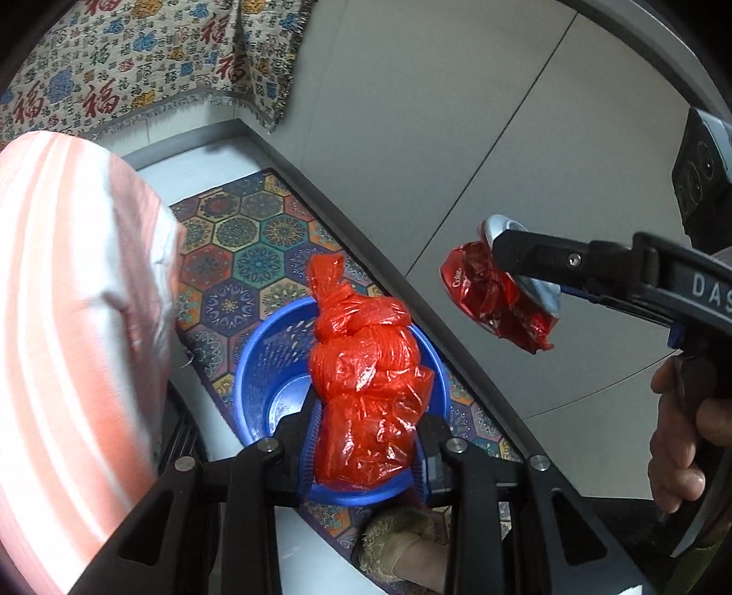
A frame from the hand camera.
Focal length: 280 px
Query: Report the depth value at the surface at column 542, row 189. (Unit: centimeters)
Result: Approximately 29.3 cm
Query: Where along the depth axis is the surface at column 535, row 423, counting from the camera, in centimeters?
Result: Approximately 50.0 cm
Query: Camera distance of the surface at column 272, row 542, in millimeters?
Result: Approximately 47 mm
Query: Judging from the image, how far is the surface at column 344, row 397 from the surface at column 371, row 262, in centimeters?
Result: Approximately 60.6 cm
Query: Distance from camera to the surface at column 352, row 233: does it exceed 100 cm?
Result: No
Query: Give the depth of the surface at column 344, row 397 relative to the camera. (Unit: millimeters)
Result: Approximately 97 mm
